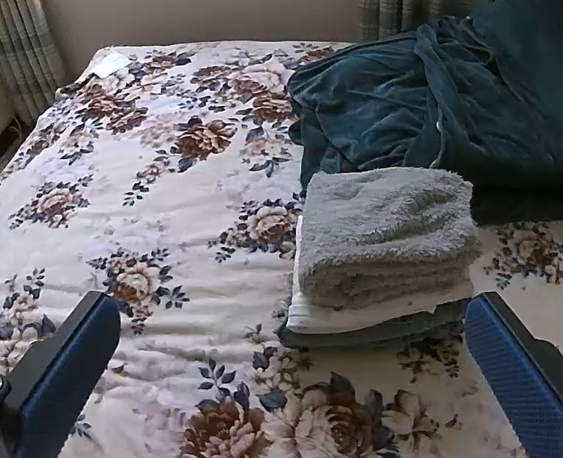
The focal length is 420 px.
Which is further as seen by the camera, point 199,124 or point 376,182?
point 199,124

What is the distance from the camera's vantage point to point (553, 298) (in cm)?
64.6

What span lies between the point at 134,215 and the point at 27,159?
0.528 m

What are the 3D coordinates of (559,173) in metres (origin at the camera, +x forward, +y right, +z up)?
(0.730, 0.573, 0.095)

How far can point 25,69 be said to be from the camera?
5.965 ft

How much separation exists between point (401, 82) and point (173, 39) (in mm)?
1234

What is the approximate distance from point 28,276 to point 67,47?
1574mm

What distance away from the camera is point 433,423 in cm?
55.9

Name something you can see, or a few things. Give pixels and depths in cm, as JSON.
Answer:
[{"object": "bed", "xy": [163, 184], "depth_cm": 95.7}]

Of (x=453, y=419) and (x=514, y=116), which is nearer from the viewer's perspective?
(x=453, y=419)

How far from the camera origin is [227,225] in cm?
85.5

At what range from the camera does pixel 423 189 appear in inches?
22.42

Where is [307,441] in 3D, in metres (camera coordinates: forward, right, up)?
(0.562, 0.036, -0.312)

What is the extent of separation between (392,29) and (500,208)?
39.48 inches

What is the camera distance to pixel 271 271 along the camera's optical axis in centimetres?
76.6

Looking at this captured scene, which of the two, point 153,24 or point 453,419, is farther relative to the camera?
point 153,24

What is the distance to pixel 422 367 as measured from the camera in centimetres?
62.3

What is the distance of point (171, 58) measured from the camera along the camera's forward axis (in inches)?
58.13
